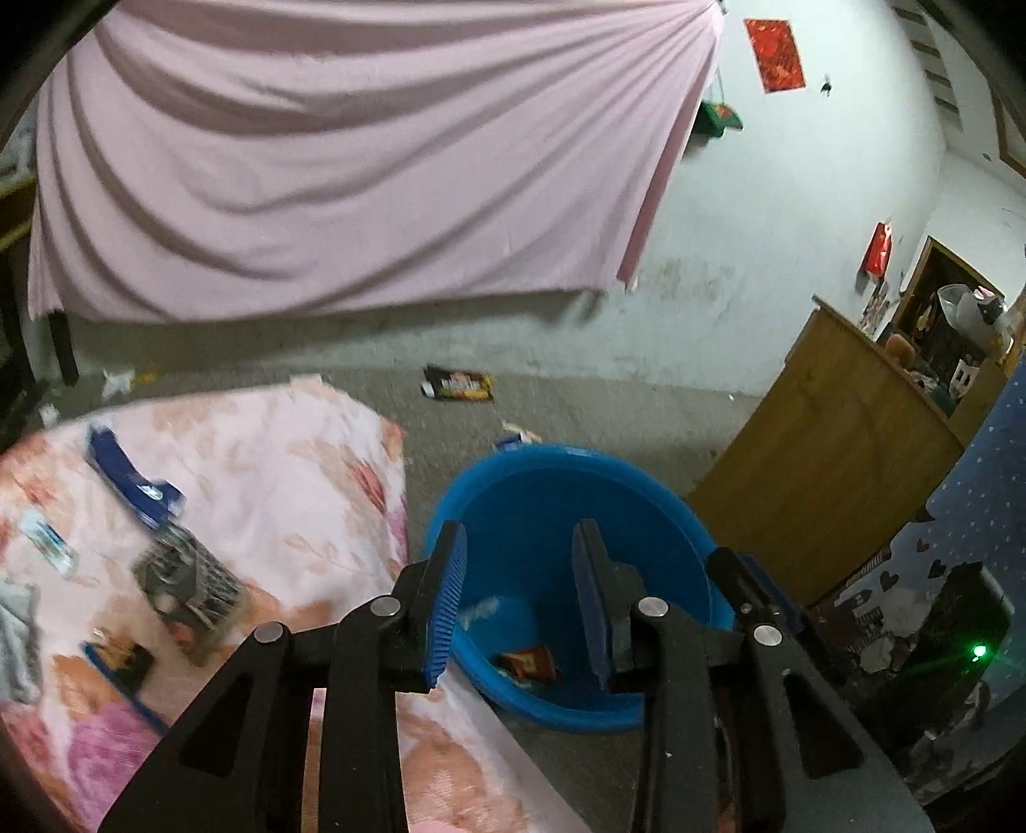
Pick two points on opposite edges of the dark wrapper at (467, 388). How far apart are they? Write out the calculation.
Physical span ~ 22.2 cm
Endpoints: (421, 381), (493, 392)
Span in the image = sqrt((493 - 421)**2 + (392 - 381)**2) = 73 px
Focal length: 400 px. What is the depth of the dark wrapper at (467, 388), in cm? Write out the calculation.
Depth = focal length * physical span / span in the image = 400 * 22.2 / 73 = 121.6 cm
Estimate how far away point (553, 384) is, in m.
1.370
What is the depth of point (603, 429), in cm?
126.0
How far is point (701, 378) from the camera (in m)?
1.716
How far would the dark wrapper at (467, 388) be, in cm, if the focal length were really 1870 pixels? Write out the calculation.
Depth = focal length * physical span / span in the image = 1870 * 22.2 / 73 = 568.7 cm
